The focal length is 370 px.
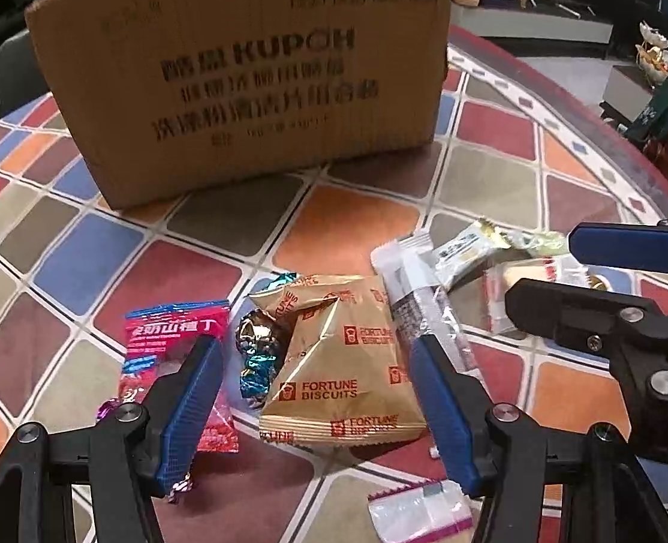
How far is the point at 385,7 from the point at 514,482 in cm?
20.1

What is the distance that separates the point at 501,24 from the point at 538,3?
24.51 inches

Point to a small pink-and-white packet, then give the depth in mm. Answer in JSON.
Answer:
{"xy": [421, 517], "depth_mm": 116}

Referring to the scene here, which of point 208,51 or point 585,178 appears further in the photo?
point 585,178

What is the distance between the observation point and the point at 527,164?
242 millimetres

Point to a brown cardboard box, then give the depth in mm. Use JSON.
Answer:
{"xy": [249, 78], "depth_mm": 170}

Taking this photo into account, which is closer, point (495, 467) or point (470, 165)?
point (495, 467)

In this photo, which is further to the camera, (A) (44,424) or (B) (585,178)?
(B) (585,178)

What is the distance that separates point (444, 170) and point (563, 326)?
0.168m

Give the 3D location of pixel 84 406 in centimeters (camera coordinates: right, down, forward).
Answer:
(-12.4, 7.1, 14.5)

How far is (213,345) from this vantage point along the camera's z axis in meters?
0.110

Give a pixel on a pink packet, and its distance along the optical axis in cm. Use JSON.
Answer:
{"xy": [172, 336], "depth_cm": 15.2}

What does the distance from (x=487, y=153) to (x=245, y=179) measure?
17.6 centimetres

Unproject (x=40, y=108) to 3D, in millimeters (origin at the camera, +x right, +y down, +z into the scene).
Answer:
(-404, -219, 351)

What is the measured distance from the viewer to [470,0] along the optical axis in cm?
155.0

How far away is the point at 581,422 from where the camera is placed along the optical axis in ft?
0.452

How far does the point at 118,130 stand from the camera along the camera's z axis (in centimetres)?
16.9

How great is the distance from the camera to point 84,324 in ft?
0.565

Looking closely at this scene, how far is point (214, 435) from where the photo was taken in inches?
4.98

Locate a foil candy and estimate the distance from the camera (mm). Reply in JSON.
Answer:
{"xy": [258, 348], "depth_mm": 152}

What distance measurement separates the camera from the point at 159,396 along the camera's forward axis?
0.083 m
